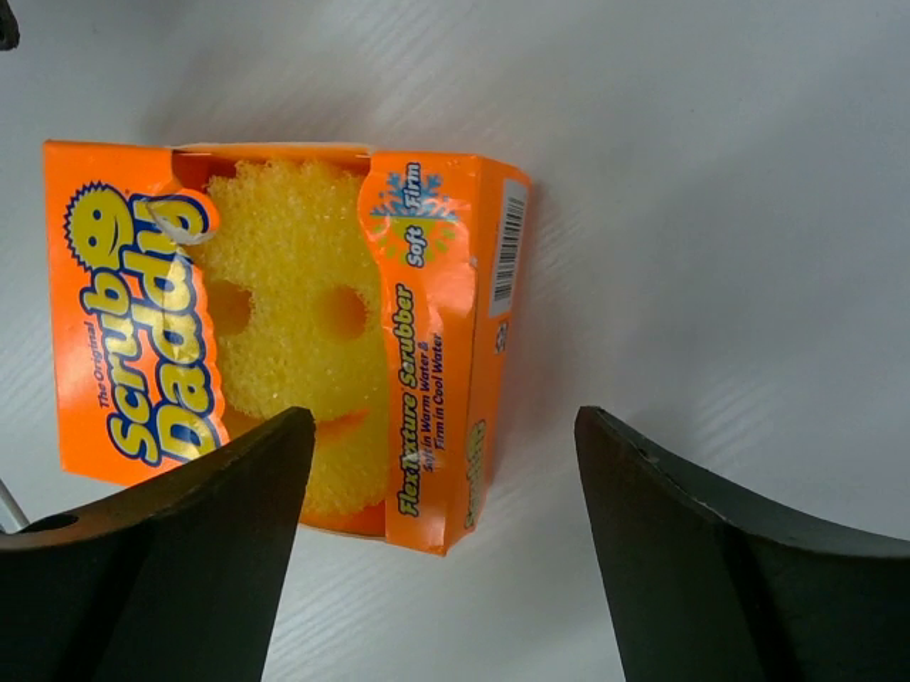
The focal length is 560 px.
Prompt: Sorting the image centre and the orange Scrub Daddy pack by x ascending, which comes first, the centre or the object?
Response: the object

Prompt: Placing a thin print of this photo face down on a lightbox and looking down through the paper, which side would the orange Scrub Daddy pack appear on: left or right?
Response: right

